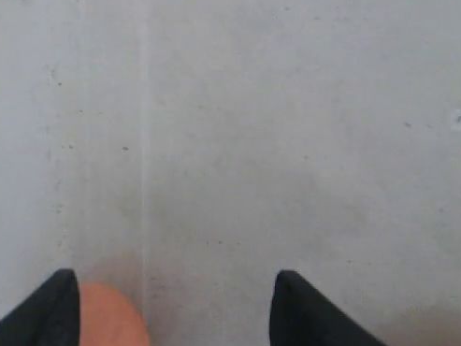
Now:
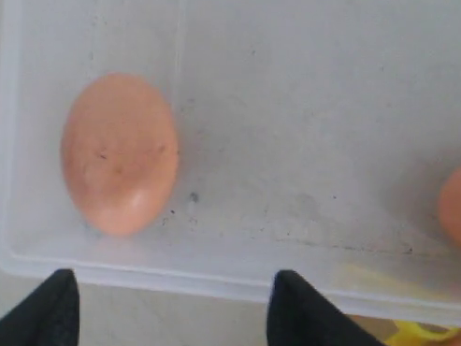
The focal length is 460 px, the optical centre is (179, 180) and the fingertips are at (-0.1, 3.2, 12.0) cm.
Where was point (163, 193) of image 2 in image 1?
out of view
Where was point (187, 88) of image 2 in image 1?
[157, 276]
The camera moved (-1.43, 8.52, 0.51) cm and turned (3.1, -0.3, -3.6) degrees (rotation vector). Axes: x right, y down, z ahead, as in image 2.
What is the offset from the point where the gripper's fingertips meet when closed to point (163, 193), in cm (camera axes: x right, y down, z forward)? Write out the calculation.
In image 1: out of view, so can't triangulate
Depth by eye ≈ 15.1 cm
Right of the camera = (x - centre x) · depth / focal length = (163 - 179) · 15.1 / 460 = -0.5 cm
Down from the camera = (y - centre y) · depth / focal length = (193 - 180) · 15.1 / 460 = 0.4 cm
From the fingertips = (right, down, depth) - fingertips = (-0.5, 0.4, 15.1) - (-0.1, 3.2, 12.0) = (-0.4, -2.8, 3.1) cm
Between the fingers? no
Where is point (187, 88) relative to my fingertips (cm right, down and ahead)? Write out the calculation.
In image 1: (157, 276)
Lens distortion: small
Corrected for the turn = (157, 276) rotated by (-3.1, 0.3, 3.6) degrees = (152, 301)
Parallax in y = 301 - 88 = 213 px
Pixels from centre = 301 - 180 = 121 px
Depth = (focal length · move down - pixels from centre · move ahead) / parallax = (460 · 8.52 - 121 · 0.51) / 213 = (3919.2 - 61.71) / 213 = 3857.49 / 213 = 18.1 cm
Right of the camera = (x - centre x) · depth / focal length = (187 - 179) · 18.1 / 460 = 0.3 cm
Down from the camera = (y - centre y) · depth / focal length = (88 - 180) · 18.1 / 460 = -3.6 cm
From the fingertips = (right, down, depth) - fingertips = (0.3, -3.6, 18.1) - (-0.1, 3.2, 12.0) = (0.4, -6.8, 6.1) cm
Between the fingers? no
